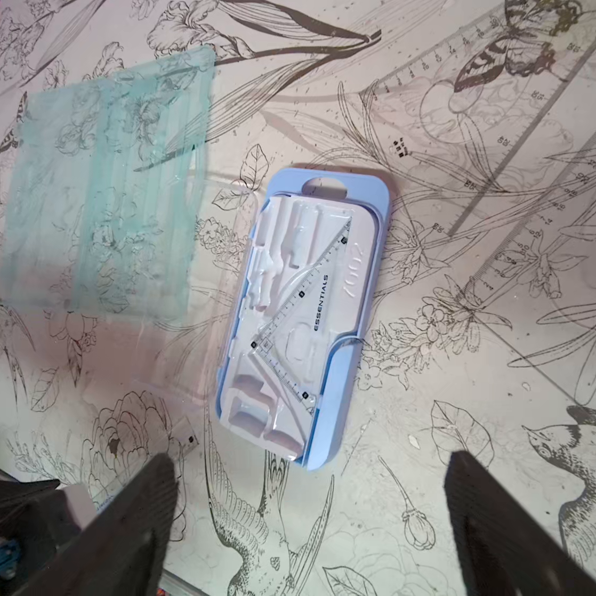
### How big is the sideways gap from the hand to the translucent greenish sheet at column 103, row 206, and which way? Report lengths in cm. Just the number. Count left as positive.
+23.4

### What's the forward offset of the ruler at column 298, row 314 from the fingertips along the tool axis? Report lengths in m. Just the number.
0.165

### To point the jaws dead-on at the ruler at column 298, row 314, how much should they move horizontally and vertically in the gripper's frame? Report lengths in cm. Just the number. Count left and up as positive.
(+1.0, -6.1)

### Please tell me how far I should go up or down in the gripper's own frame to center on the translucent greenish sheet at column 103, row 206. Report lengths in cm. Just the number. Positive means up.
-3.2

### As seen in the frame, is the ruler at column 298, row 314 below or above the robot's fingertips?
above

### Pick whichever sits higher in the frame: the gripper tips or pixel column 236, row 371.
pixel column 236, row 371

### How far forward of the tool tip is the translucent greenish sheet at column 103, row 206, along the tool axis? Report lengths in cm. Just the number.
32.5

